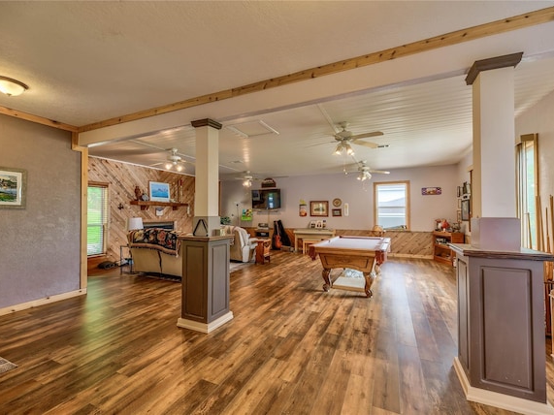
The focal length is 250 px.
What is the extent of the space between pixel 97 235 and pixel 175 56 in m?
5.69

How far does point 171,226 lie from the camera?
8019 millimetres

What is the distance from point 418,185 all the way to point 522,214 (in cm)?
409

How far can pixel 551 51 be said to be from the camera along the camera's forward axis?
5.93 ft

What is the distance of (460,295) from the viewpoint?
83.5 inches

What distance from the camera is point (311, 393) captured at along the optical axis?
73.5 inches

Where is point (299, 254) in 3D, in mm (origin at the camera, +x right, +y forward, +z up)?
(710, 8176, -1527)

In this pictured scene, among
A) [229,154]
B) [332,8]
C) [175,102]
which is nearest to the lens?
[332,8]

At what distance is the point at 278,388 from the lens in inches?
75.3

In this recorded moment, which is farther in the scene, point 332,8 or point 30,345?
point 30,345

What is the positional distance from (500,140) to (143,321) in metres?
3.99

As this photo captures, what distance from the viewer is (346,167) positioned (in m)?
7.61

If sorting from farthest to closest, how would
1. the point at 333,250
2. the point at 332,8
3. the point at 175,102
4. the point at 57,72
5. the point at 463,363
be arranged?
1. the point at 333,250
2. the point at 175,102
3. the point at 57,72
4. the point at 463,363
5. the point at 332,8

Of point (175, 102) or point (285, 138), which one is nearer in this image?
point (175, 102)

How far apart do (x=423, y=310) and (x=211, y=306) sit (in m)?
2.85

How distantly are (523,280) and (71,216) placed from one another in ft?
18.4

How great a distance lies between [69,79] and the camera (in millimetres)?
2596

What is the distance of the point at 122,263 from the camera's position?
21.3 ft

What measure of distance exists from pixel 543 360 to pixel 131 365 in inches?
123

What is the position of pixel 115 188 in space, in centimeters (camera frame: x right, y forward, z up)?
(-424, 653, 50)

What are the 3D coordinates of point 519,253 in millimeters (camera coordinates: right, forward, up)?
(1644, 1731, -312)

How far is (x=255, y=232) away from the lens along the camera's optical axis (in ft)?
31.8

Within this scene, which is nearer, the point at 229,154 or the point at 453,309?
the point at 453,309
